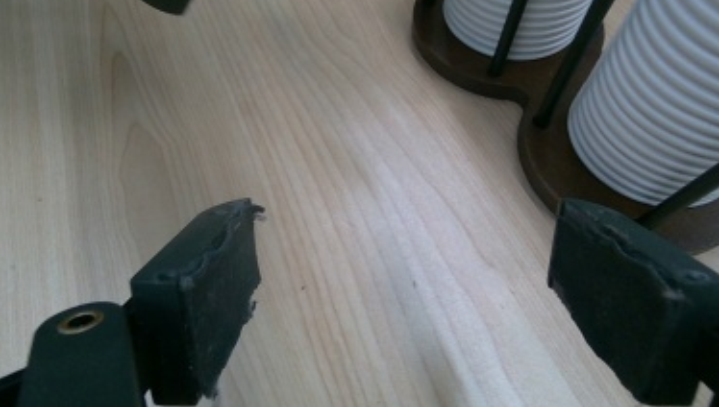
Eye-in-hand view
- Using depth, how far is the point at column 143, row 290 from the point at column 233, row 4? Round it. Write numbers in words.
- twenty-five centimetres
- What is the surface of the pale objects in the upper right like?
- They are covered in evenly spaced horizontal ridges.
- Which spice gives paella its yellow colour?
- Saffron
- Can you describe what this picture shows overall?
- Two dark, worn gripper jaws reach in from the lower left and right over a light wooden surface, with nothing held between them. In the upper right, pale ridged objects sit on a dark brown base with thin black rods. A small part of something dark also shows at the top edge.
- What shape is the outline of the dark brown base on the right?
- It has a curvy outline, with rounded lobes that meet at a notch.
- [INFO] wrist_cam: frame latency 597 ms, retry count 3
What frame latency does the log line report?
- 597 ms
